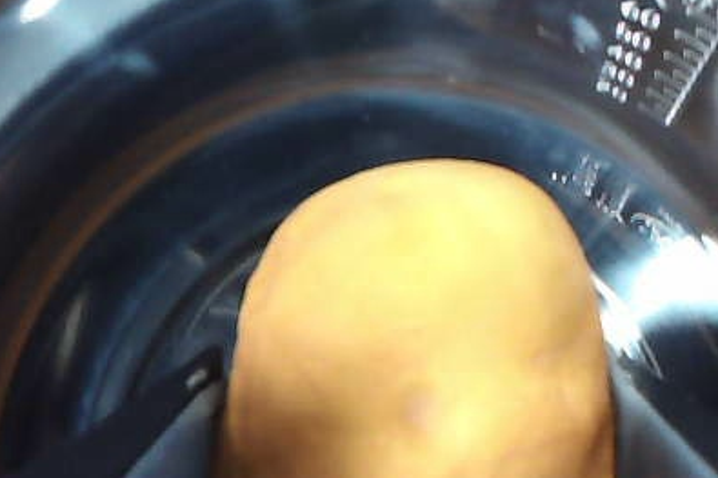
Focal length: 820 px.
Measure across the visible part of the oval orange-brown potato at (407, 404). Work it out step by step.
Real size ~ 5.1 cm
Edge pixels: (228, 404), (609, 404)
Size in the image = 609 - 228 = 381 px
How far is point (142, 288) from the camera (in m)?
0.19
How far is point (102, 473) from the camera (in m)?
0.09
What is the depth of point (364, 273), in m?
0.10
